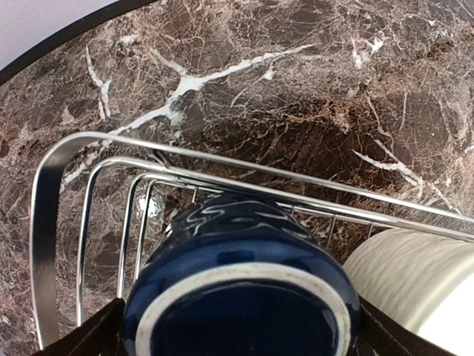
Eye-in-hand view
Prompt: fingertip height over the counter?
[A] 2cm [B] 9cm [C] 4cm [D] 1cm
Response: B

